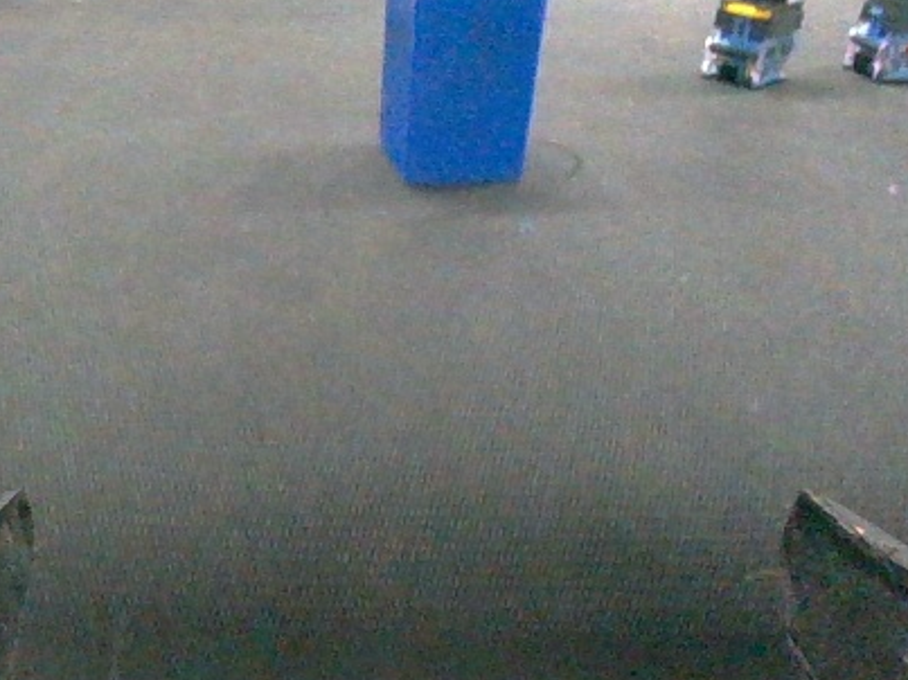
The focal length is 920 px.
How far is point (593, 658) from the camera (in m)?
0.186
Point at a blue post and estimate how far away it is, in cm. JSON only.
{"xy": [465, 3], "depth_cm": 30.0}
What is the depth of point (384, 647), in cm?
18.5
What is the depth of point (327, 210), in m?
0.315
